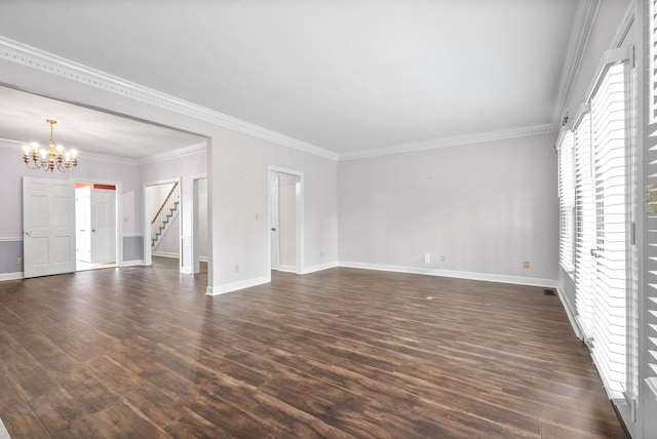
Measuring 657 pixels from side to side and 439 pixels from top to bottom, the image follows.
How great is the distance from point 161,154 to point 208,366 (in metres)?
6.37

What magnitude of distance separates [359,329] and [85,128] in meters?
5.66

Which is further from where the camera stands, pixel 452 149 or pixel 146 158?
pixel 146 158

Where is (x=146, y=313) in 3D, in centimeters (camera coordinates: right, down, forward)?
(-229, 118, 379)

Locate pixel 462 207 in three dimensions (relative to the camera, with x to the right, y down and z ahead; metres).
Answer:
(2.62, -0.23, 5.91)

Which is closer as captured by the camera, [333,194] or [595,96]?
[595,96]

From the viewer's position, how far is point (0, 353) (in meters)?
2.65

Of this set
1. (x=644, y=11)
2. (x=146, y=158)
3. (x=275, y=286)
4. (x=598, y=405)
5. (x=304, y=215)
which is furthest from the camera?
(x=146, y=158)

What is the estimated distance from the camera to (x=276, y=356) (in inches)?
102

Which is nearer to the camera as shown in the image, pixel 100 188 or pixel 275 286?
pixel 275 286

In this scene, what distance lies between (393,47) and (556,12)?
1264 mm

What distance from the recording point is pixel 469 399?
1.95m

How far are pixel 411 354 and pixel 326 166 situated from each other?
208 inches

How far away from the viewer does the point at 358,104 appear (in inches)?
168

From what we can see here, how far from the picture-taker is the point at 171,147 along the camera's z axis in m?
6.61

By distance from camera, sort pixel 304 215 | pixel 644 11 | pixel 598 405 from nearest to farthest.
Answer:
1. pixel 644 11
2. pixel 598 405
3. pixel 304 215

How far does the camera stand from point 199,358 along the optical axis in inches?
101

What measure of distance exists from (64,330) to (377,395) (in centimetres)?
333

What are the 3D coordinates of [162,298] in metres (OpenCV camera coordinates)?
(-2.48, 1.19, 4.51)

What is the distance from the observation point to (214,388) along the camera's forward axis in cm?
210

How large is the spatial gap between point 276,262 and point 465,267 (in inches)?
160

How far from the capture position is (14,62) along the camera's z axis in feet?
9.10

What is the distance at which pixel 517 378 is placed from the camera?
2195 millimetres
